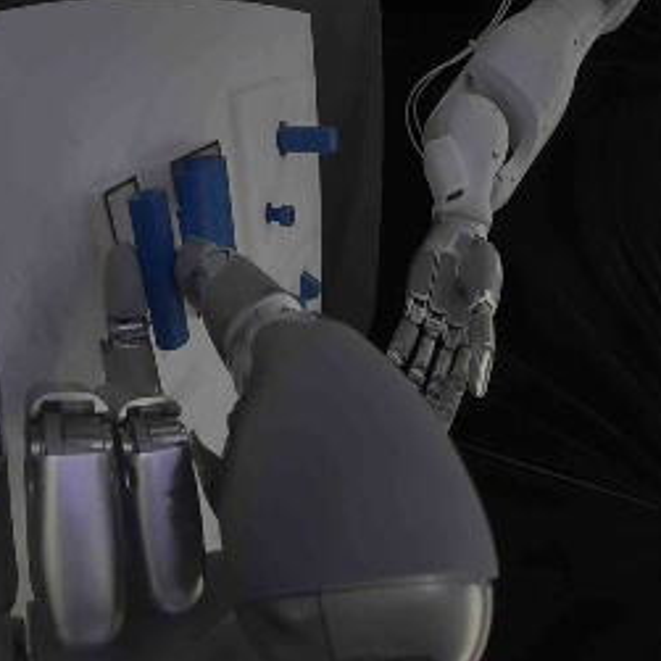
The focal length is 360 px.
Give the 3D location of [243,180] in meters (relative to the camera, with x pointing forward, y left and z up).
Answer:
(0.220, 0.053, 0.079)

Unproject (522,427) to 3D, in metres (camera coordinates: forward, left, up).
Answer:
(0.872, -0.507, -0.188)

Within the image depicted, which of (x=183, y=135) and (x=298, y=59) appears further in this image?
(x=298, y=59)

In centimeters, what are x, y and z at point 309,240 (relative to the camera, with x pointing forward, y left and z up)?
(35.7, 2.0, 7.2)

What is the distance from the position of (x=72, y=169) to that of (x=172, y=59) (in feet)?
0.25

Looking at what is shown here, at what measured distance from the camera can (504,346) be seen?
0.91 m

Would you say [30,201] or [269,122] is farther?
[269,122]

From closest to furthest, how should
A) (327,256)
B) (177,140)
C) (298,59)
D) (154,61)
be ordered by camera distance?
(154,61) → (177,140) → (298,59) → (327,256)

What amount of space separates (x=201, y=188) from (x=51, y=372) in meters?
0.09

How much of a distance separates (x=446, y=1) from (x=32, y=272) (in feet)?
4.99

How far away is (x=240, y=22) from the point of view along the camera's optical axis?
198 mm

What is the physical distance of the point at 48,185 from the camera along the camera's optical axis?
98mm

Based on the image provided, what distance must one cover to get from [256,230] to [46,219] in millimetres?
157

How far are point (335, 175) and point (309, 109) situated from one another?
0.362 ft

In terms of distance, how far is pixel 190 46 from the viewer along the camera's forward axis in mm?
159

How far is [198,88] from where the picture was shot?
0.17 metres

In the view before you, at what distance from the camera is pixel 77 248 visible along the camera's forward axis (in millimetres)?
115

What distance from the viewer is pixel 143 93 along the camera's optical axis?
13.5cm

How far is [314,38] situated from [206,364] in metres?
0.28

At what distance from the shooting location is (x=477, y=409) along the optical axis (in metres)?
0.90

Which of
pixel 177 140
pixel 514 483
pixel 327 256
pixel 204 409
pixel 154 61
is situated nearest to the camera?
pixel 154 61

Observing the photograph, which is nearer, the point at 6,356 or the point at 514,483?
the point at 6,356

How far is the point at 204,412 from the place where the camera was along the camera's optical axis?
21.0 centimetres
